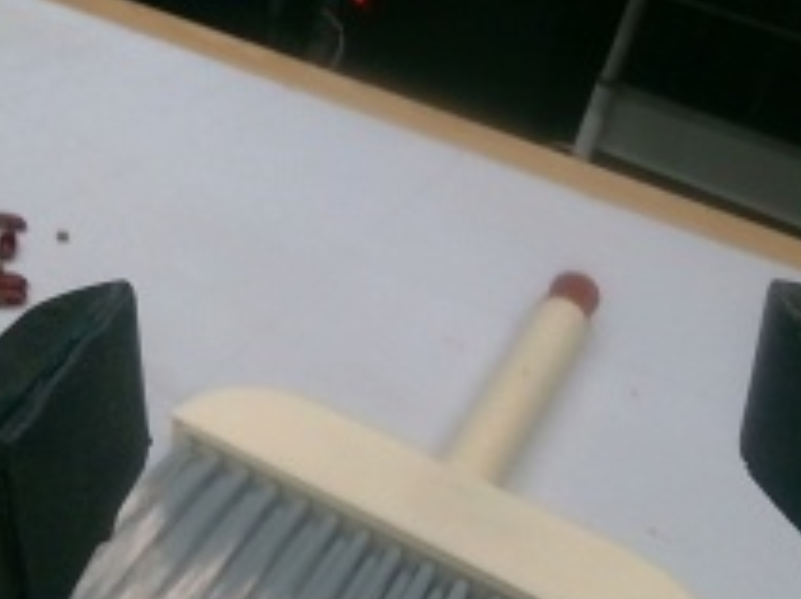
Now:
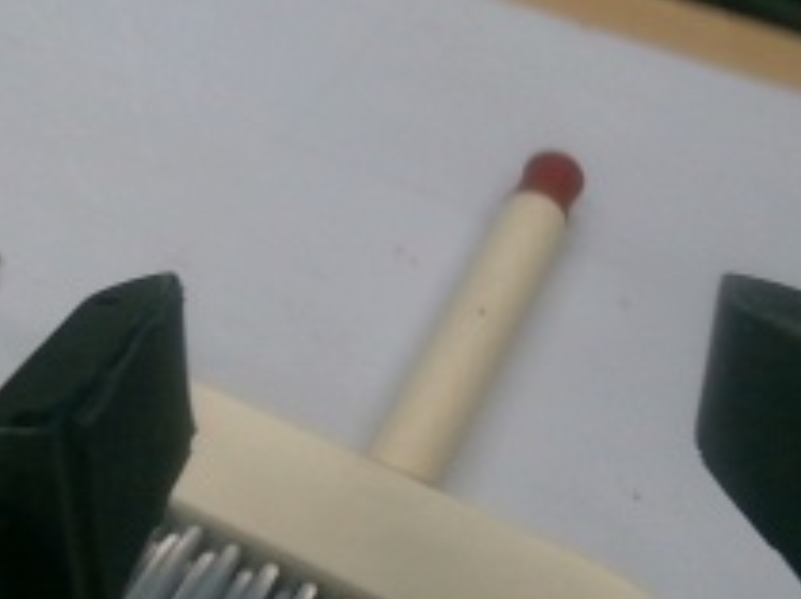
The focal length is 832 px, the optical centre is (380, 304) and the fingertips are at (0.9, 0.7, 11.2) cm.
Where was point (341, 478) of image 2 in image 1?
[418, 471]
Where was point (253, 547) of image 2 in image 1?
[350, 515]
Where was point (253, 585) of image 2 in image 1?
[346, 549]
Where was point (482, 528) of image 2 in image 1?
[538, 513]
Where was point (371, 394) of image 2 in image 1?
[431, 433]
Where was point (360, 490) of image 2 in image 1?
[435, 481]
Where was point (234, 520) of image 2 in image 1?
[335, 492]
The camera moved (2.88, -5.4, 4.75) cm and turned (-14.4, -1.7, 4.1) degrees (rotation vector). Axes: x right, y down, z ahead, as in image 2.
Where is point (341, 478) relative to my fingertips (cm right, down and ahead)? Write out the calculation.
Match in image 1: (418, 471)
Lens distortion: small
With the camera's turn undone = (418, 471) rotated by (14.4, 1.7, -4.1) degrees = (446, 256)
Parallax in y = 256 - 478 = -222 px
Pixels from centre = 256 - 304 = -48 px
Depth = (focal length * move down - pixels from centre * move ahead) / parallax = (832 * (-5.4) - (-48) * 4.75) / (-222) = (-4492.8 - (-228)) / (-222) = -4264.8 / (-222) = 19.2 cm
Right of the camera = (x - centre x) * depth / focal length = (341 - 380) * 19.2 / 832 = -0.9 cm
Down from the camera = (y - centre y) * depth / focal length = (478 - 304) * 19.2 / 832 = 4.0 cm
Offset = (right, down, depth) - fingertips = (-0.9, 4.0, 19.2) - (0.9, 0.7, 11.2) = (-1.8, 3.3, 8.0) cm
If I closed now, would that point be between the fingertips? no
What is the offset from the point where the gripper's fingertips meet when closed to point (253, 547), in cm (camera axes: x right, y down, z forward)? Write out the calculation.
Match in image 1: (350, 515)
Lens distortion: small
With the camera's turn undone = (350, 515) rotated by (14.4, 1.7, -4.1) degrees = (383, 302)
Parallax in y = 302 - 547 = -245 px
Pixels from centre = 302 - 304 = -2 px
Depth = (focal length * move down - pixels from centre * move ahead) / parallax = (832 * (-5.4) - (-2) * 4.75) / (-245) = (-4492.8 - (-9.5)) / (-245) = -4483.3 / (-245) = 18.3 cm
Right of the camera = (x - centre x) * depth / focal length = (253 - 380) * 18.3 / 832 = -2.8 cm
Down from the camera = (y - centre y) * depth / focal length = (547 - 304) * 18.3 / 832 = 5.3 cm
Offset = (right, down, depth) - fingertips = (-2.8, 5.3, 18.3) - (0.9, 0.7, 11.2) = (-3.7, 4.6, 7.1) cm
If I closed now, would that point be between the fingertips? no
